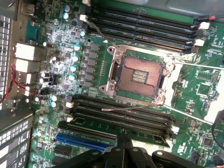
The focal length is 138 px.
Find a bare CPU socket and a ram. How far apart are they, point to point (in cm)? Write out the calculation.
Bare CPU socket: pixel (138, 75), depth ≈ 19.5 cm
Ram: pixel (115, 126), depth ≈ 20.0 cm
Difference in the image plane ≈ 8.1 cm
Depth difference = 20.0 - 19.5 = 0.5 cm
Total distance = √(difference in the image plane² + depth difference²) = √(8.1² + 0.5²) = 8.1 cm
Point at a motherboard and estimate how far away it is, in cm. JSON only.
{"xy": [196, 136], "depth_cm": 20.2}
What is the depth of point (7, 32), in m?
0.157
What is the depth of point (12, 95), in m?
0.185
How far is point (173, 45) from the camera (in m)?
0.184
